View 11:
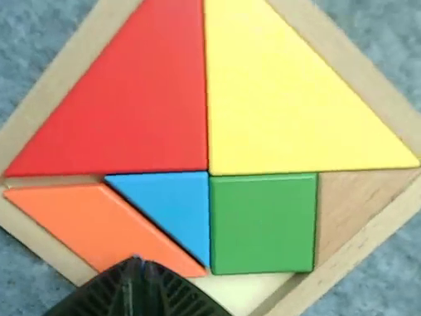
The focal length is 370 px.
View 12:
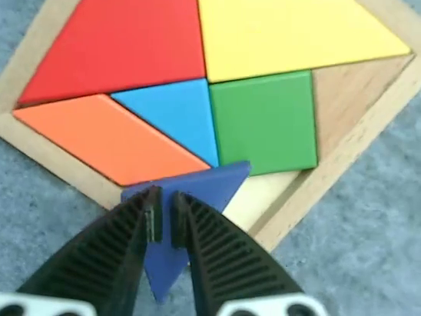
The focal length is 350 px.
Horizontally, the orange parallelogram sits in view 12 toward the left.
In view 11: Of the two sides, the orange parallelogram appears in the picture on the left.
